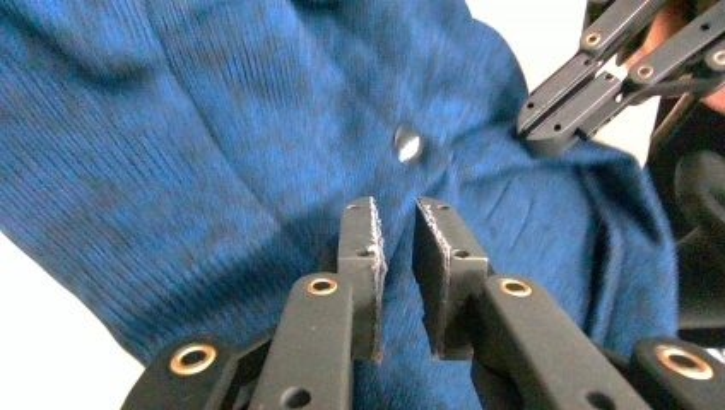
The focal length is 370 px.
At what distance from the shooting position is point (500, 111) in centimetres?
17.8

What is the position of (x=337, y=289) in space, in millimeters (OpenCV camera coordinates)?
(-5, 16, 70)

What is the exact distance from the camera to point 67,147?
0.08 metres

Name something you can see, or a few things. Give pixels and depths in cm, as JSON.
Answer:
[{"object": "knit", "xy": [212, 128], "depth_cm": 9.7}, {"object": "small button", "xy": [409, 144], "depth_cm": 13.6}]

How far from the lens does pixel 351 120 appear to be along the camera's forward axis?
0.428ft

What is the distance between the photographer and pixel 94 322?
0.08 meters

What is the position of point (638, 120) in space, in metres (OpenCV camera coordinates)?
(0.222, -0.068, 0.296)

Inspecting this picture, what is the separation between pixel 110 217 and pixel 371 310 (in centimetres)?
6.2

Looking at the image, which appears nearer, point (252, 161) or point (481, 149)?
point (252, 161)

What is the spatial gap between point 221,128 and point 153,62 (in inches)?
0.88

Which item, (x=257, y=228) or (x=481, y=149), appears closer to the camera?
(x=257, y=228)

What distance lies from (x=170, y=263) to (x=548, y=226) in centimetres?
16.9

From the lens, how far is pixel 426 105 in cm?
15.4

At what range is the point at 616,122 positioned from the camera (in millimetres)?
277

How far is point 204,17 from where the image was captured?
0.323 feet

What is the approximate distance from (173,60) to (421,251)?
0.08 meters

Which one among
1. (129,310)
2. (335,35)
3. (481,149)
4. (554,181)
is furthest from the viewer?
(554,181)

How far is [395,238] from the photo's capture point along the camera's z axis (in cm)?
11.4
